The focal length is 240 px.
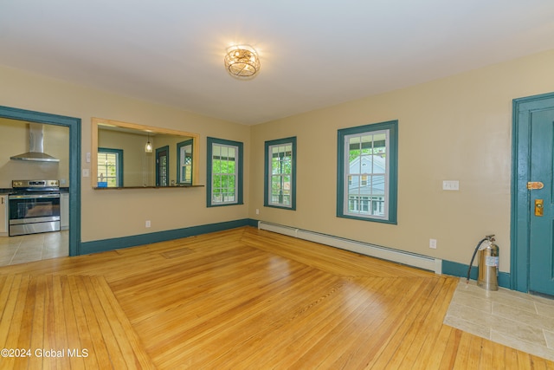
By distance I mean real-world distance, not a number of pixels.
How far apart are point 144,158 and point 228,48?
432 centimetres

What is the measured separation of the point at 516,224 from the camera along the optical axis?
276cm

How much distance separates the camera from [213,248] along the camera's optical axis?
427 centimetres

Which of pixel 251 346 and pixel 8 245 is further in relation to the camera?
pixel 8 245

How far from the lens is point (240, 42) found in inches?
98.1

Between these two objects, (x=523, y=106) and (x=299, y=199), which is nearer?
(x=523, y=106)

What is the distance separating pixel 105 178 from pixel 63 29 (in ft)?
9.88

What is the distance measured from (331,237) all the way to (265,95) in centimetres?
281

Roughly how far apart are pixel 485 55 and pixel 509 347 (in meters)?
2.91

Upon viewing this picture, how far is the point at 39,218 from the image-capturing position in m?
5.27

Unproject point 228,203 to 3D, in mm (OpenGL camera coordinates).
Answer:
(-1184, -448, -5887)

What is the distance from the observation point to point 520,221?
8.96ft

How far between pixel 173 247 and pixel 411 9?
15.1ft

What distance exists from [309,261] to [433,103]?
2.88 m

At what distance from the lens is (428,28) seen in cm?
223

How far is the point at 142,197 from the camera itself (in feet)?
14.8

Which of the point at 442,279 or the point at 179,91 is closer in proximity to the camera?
the point at 442,279

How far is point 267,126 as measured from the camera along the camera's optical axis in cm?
579

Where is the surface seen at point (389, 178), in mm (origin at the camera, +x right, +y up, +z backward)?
(1799, 97, -3834)

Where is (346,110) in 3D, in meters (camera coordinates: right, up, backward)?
(1.26, 1.35, -4.32)

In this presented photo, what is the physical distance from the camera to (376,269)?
333 centimetres

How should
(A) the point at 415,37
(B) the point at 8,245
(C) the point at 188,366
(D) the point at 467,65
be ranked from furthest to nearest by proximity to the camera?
(B) the point at 8,245
(D) the point at 467,65
(A) the point at 415,37
(C) the point at 188,366

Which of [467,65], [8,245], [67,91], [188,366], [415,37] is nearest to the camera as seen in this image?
[188,366]
